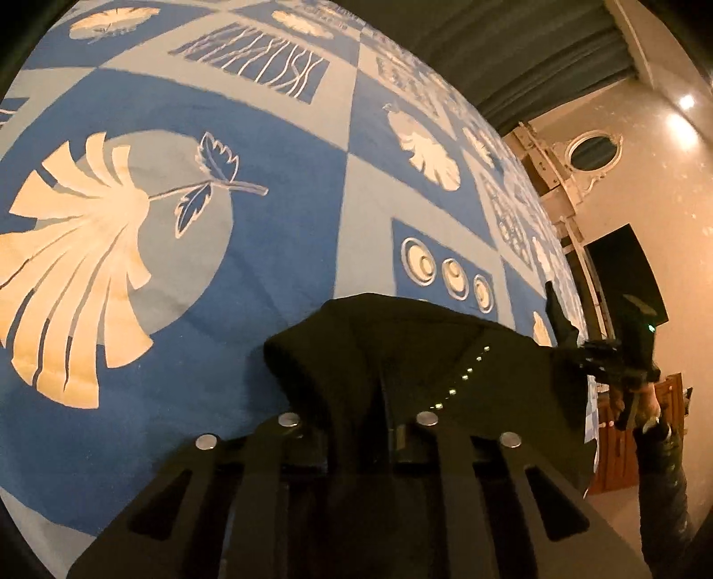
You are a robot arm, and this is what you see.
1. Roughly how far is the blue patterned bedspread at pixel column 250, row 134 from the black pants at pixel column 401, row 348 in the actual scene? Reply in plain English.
The direct distance between the blue patterned bedspread at pixel column 250, row 134 and the black pants at pixel column 401, row 348 works out to 14.8 centimetres.
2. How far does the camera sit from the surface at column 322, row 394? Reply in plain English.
In this image, the depth of the surface at column 322, row 394 is roughly 8.8 centimetres.
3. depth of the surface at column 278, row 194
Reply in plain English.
The surface at column 278, row 194 lies at roughly 13.2 centimetres from the camera.
